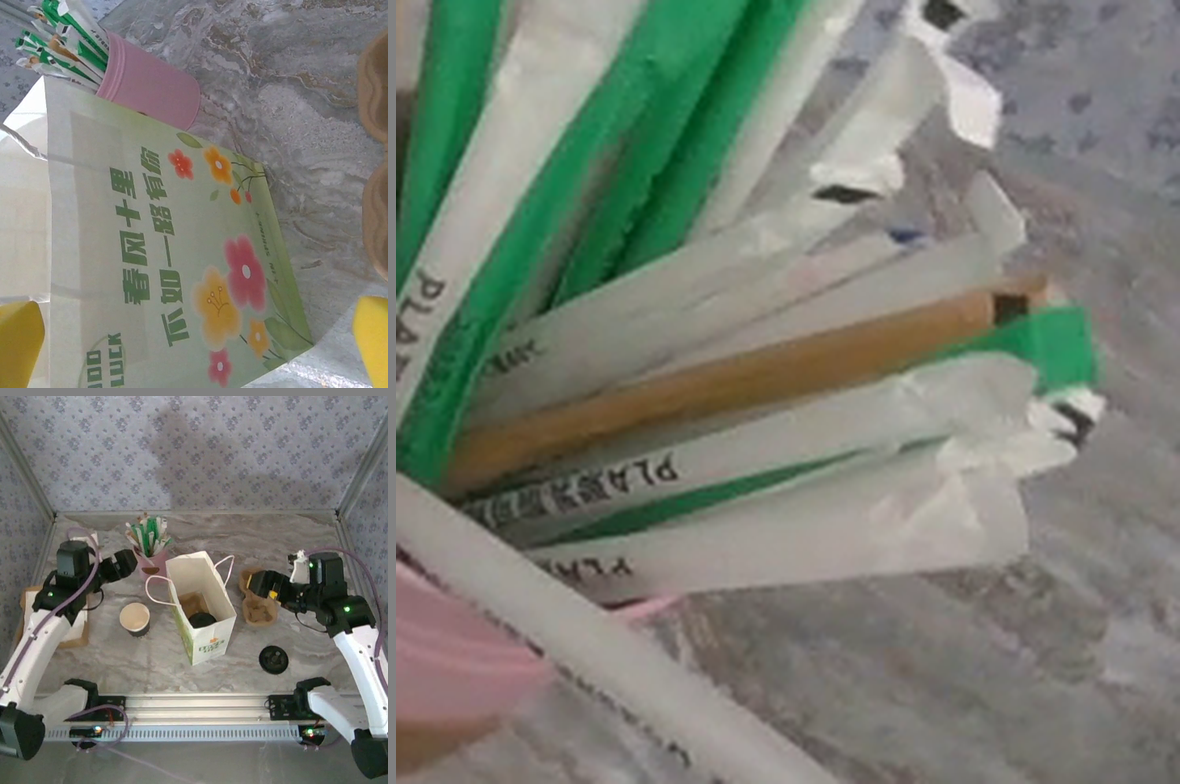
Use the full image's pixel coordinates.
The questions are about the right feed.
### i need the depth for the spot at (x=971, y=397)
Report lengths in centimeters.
About 20 centimeters from the camera.

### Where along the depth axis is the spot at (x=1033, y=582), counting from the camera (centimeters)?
55 centimeters, roughly.

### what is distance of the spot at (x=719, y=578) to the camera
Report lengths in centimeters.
That's 23 centimeters.

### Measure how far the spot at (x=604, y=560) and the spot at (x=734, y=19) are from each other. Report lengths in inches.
Just about 4 inches.

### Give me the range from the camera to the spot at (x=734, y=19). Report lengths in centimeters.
24 centimeters or so.

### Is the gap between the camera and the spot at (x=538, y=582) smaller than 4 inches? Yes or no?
no

